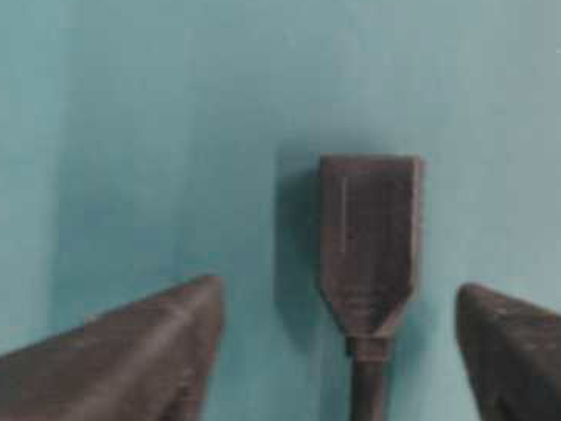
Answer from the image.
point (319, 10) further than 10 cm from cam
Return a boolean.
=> True
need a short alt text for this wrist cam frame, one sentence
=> A dark cable end with a blocky head sits near two blurry gripper fingers.
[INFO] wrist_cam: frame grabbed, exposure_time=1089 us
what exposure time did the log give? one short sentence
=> The logged exposure time is 1089 us.
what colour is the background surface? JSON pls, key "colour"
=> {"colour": "blue-green"}
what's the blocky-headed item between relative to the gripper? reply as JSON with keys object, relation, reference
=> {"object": "blocky-headed item", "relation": "between", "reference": "the two gripper fingers"}
